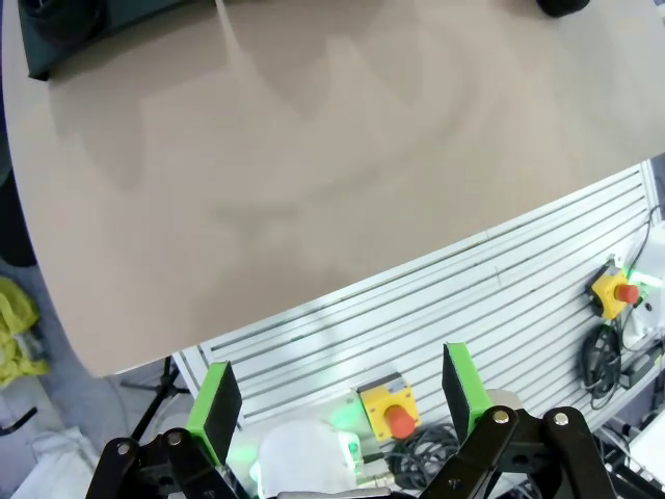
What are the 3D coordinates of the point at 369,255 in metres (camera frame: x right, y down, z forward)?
(0.035, -0.001, 0.415)

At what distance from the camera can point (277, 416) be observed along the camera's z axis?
56.1cm

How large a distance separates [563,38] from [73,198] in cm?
70.1

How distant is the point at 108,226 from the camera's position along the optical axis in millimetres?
361

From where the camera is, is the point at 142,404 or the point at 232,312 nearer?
the point at 232,312

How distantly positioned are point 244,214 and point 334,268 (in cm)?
11.2

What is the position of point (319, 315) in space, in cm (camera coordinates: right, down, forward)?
(-2.7, 8.9, 55.8)

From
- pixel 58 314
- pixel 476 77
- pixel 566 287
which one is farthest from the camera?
pixel 566 287

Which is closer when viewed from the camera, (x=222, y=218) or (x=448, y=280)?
(x=222, y=218)

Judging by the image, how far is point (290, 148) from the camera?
0.388 m

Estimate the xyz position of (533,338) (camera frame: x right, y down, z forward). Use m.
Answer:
(0.365, 0.154, 0.631)

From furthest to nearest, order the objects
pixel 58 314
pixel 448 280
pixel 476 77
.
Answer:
pixel 448 280 > pixel 476 77 > pixel 58 314

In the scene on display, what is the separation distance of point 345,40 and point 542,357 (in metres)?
0.642

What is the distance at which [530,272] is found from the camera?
0.614 m

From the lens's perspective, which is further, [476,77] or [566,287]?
[566,287]

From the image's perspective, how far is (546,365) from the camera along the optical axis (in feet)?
2.115

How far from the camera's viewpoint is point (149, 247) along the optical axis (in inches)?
14.64

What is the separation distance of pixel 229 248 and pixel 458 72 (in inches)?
13.52

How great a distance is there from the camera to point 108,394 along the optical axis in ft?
4.053

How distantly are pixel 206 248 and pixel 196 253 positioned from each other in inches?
0.44

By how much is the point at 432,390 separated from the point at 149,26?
0.677 metres

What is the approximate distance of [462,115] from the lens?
1.374ft

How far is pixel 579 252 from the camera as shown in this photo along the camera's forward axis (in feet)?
2.071
